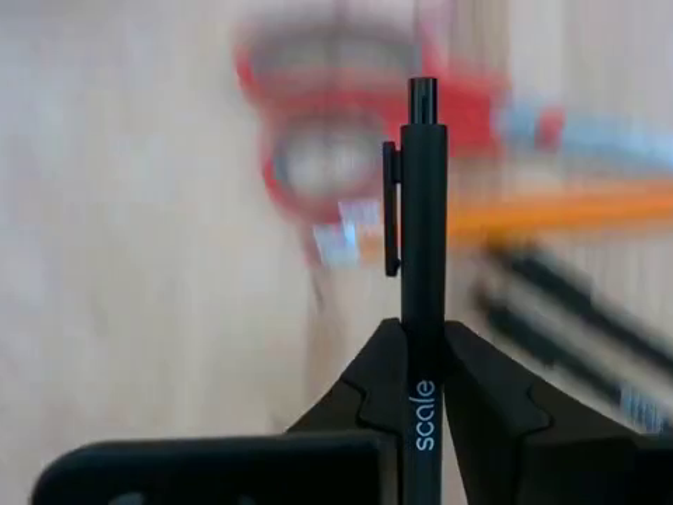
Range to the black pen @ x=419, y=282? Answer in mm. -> 95 millimetres or so.
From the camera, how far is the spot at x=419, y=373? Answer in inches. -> Depth: 3.7 inches.
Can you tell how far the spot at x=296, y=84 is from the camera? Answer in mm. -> Its depth is about 180 millimetres.
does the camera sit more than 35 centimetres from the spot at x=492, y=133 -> No
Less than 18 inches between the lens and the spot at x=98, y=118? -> Yes
